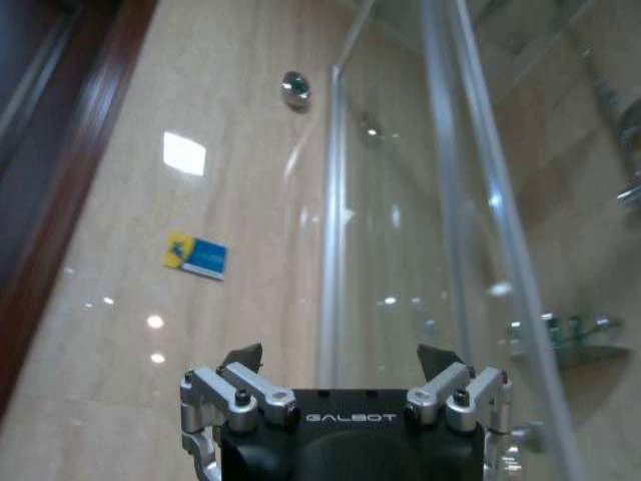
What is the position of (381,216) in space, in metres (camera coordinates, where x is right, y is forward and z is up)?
(0.153, 0.877, 0.053)

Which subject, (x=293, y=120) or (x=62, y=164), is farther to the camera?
(x=293, y=120)

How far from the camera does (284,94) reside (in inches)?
39.69

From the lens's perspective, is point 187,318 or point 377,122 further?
point 377,122

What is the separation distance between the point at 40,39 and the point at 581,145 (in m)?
1.74

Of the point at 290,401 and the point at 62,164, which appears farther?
the point at 62,164

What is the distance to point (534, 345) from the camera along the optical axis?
1.266 ft

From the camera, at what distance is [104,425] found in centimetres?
57.0

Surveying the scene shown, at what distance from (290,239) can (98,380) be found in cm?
46.2

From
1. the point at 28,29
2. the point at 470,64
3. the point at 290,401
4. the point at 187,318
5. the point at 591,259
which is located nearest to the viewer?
the point at 290,401

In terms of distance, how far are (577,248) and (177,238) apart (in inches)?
49.75

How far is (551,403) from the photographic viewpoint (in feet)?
1.16

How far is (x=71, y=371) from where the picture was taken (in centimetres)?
58.2

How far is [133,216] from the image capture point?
724 mm

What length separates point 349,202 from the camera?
3.034 feet

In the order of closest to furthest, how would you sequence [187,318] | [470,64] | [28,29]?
[470,64], [187,318], [28,29]

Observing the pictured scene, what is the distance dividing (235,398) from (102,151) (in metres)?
0.82

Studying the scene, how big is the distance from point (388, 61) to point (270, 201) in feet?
1.57

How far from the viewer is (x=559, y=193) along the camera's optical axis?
122.3 cm

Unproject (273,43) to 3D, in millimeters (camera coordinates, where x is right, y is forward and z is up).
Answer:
(-164, 1065, 489)

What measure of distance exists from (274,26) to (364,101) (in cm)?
36.0

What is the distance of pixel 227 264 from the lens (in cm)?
76.4

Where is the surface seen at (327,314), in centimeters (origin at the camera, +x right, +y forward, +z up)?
(0.8, 81.4, -13.3)
